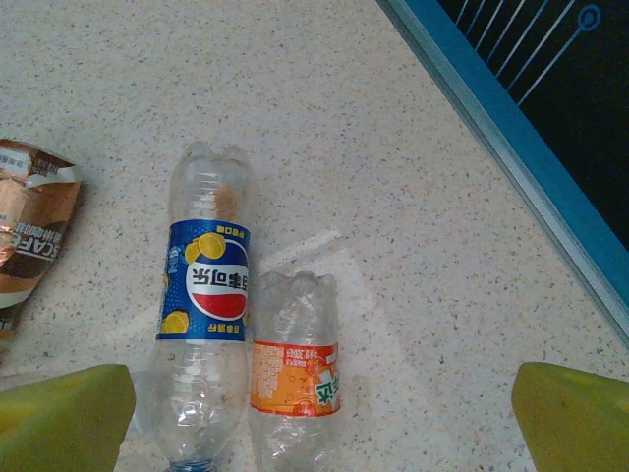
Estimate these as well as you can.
- If the gripper moved left, as seen from its wrist camera, would that carry it toward the Pepsi bottle at (207,296)?
- Yes
- Could a small rightward step, from the camera's view, help line the gripper up with the copper-label bottle at (29,237)?
- No
- If you faced the camera, which of your ears, right or left, would be farther from the Pepsi bottle at (207,296)?
- Left
- Within the frame, could more equal-width items be lined up side by side to the left of the copper-label bottle at (29,237) than to its right?
- No
